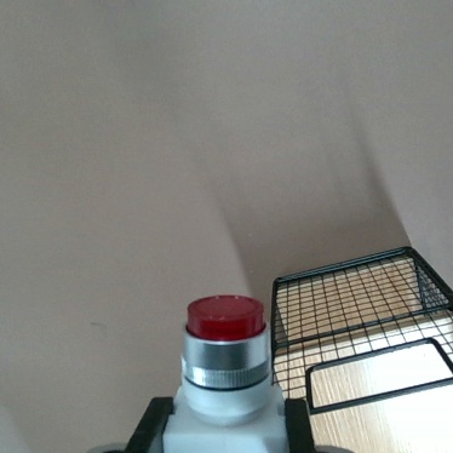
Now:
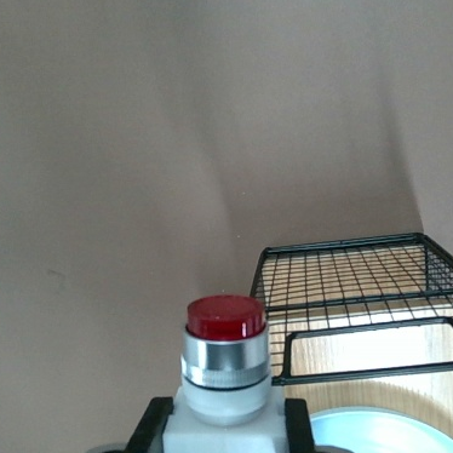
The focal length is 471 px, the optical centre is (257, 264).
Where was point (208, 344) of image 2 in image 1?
moved
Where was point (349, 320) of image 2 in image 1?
[354, 348]
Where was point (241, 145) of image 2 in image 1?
[242, 195]
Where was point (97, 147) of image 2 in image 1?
[118, 214]
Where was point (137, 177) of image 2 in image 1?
[156, 234]
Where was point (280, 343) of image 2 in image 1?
[302, 377]
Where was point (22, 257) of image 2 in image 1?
[67, 315]
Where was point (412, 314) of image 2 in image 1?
[403, 337]
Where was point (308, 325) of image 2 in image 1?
[321, 356]
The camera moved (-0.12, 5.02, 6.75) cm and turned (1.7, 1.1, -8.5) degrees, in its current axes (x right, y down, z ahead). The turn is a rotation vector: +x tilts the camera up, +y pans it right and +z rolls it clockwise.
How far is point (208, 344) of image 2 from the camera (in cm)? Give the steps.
Same point in image 1: it moved, so can't triangulate
Estimated depth ≈ 13.3 cm
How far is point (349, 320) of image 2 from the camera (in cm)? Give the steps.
Same point in image 1: (354, 348)
Lens distortion: small
With the camera's turn undone = (354, 348) rotated by (-1.7, -1.1, 8.5) degrees = (331, 375)
Parallax in y = 375 - 320 = 55 px
Pixels from centre = 375 - 264 = 111 px
Depth = (focal length * move down - pixels from centre * move ahead) / parallax = (471 * 5.02 - 111 * 6.75) / 55 = (2364.42 - 749.25) / 55 = 1615.17 / 55 = 29.4 cm
